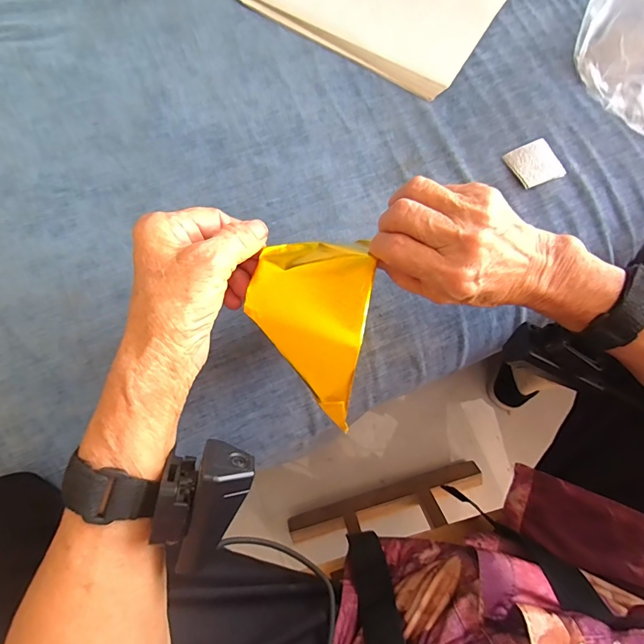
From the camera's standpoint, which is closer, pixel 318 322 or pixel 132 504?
pixel 132 504

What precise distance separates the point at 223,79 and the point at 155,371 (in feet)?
1.120

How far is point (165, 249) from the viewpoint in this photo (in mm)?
222

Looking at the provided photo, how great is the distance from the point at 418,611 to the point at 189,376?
0.238 m

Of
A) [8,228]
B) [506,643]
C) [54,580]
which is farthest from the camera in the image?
[8,228]

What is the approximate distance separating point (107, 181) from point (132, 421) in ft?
0.887

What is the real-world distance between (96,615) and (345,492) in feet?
1.761

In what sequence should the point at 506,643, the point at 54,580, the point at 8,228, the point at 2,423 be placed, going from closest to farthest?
the point at 54,580 → the point at 506,643 → the point at 2,423 → the point at 8,228

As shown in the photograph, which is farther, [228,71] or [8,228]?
[228,71]

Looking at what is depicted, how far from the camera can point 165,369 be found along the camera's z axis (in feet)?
0.705

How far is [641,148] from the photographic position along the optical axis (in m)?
0.376

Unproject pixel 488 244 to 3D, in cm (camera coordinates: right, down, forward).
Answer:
(10.0, -4.6, 23.5)

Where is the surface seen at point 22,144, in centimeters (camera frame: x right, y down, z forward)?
(-28.9, -17.1, 37.9)

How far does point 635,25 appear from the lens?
0.333 metres

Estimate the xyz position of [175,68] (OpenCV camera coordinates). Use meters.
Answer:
(-0.154, -0.266, 0.410)

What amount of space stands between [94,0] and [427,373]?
21.16 inches

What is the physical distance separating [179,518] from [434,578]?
0.210 m

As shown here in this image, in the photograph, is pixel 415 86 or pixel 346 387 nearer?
pixel 346 387

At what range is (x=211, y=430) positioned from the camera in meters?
0.319

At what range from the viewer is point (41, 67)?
1.315 feet

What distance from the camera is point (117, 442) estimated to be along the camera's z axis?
20.7 cm

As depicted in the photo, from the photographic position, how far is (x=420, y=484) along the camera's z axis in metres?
0.661

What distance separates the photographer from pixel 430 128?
1.289 ft
